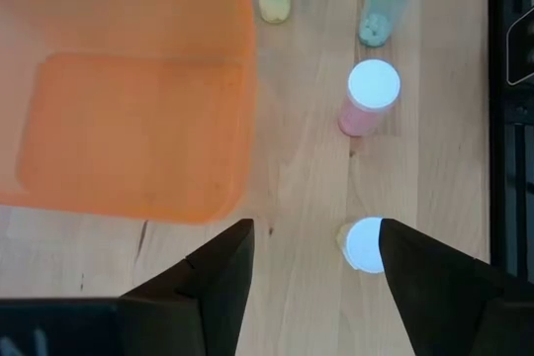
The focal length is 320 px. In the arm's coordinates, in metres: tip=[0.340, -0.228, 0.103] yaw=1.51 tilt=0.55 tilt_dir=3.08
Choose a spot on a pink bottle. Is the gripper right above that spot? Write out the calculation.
Pink bottle: pixel (372, 94)
Spot straight below the gripper: (301, 242)
Offset right in the image ≈ 0.035 m
Offset up in the image ≈ 0.073 m
Image right, in the arm's axes = (cos(yaw), sin(yaw)) = (cos(1.51), sin(1.51)) = (0.061, 0.998)
Image up, in the arm's axes = (-sin(yaw), cos(yaw)) = (-0.998, 0.061)
Move = offset right × image right + offset up × image up = 0.035 × (0.061, 0.998) + 0.073 × (-0.998, 0.061) = (-0.071, 0.039) m
Goal = tip + move = (0.340, -0.228) + (-0.071, 0.039) = (0.269, -0.189) m
Length of the move = √((-0.071)² + 0.039²) = 0.081 m
Lined up (within 0.02 m)? 0.081 ≥ 0.02, so no
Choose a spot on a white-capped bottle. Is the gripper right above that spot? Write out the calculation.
White-capped bottle: pixel (364, 243)
Spot straight below the gripper: (301, 242)
Offset right in the image ≈ 0.027 m
Offset up in the image ≈ -0.001 m
Image right, in the arm's axes = (cos(yaw), sin(yaw)) = (cos(1.51), sin(1.51)) = (0.061, 0.998)
Image up, in the arm's axes = (-sin(yaw), cos(yaw)) = (-0.998, 0.061)
Move = offset right × image right + offset up × image up = 0.027 × (0.061, 0.998) + (-0.001) × (-0.998, 0.061) = (0.003, 0.027) m
Goal = tip + move = (0.340, -0.228) + (0.003, 0.027) = (0.343, -0.201) m
Length of the move = √(0.003² + 0.027²) = 0.027 m
Lined up (within 0.02 m)? 0.027 ≥ 0.02, so no
